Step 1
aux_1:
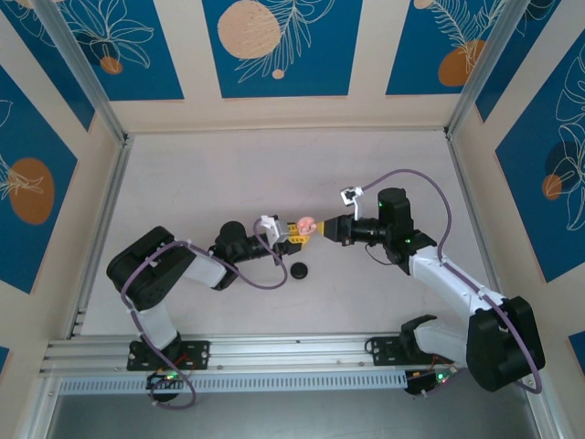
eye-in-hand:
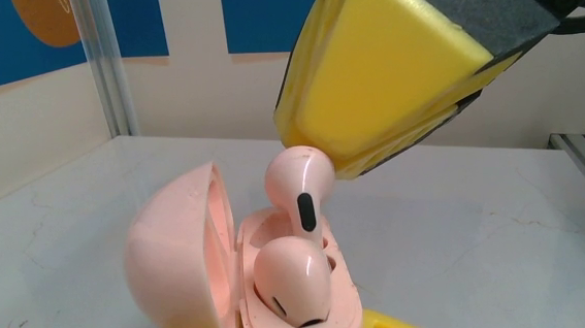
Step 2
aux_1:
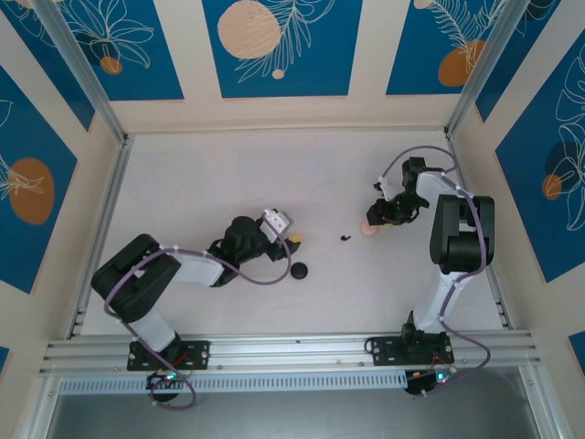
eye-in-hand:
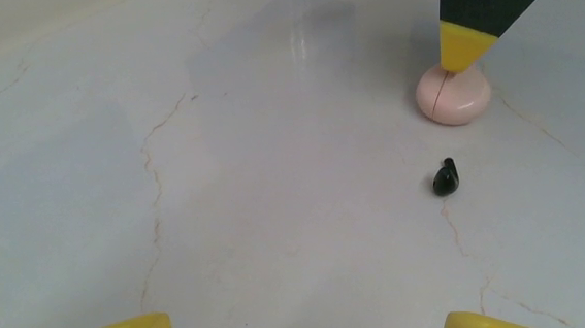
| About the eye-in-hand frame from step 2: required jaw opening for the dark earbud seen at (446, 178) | 14 millimeters |
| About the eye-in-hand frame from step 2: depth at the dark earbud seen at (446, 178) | 234 millimeters |
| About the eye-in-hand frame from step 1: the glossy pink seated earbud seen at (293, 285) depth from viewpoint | 69 millimeters |
